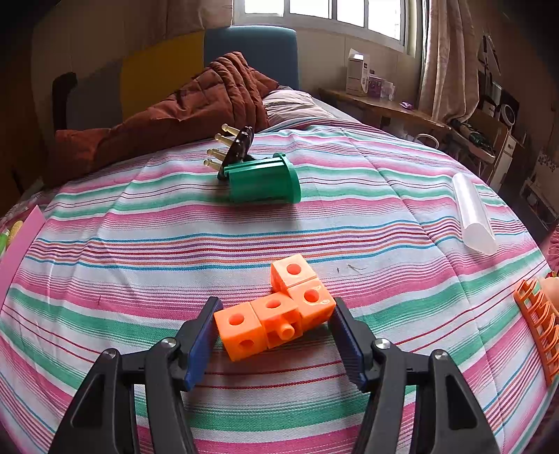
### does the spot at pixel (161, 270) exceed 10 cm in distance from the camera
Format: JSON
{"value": true}

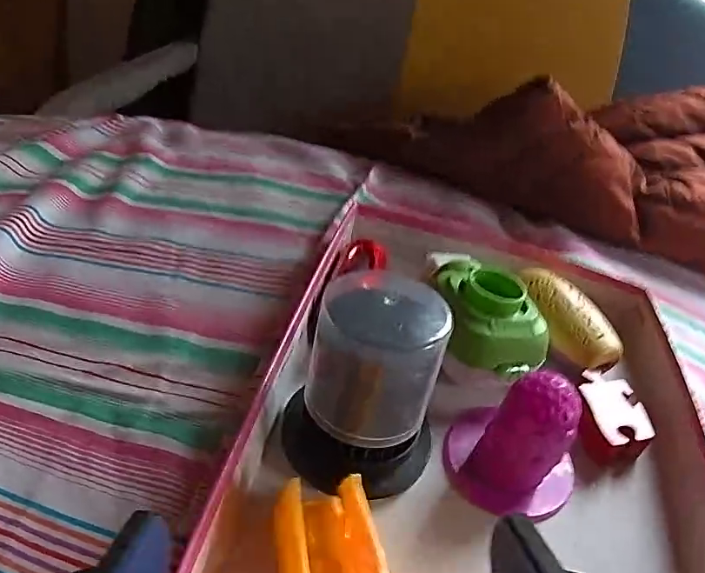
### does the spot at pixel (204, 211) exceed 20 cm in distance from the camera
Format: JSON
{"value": true}

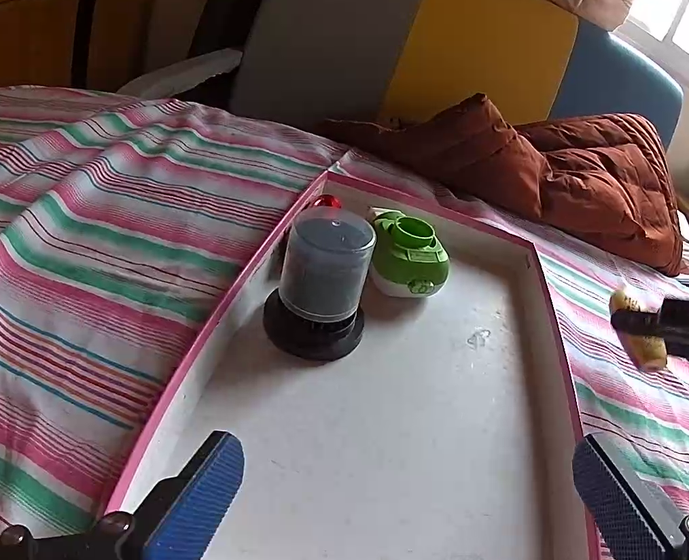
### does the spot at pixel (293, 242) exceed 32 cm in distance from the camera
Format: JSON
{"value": false}

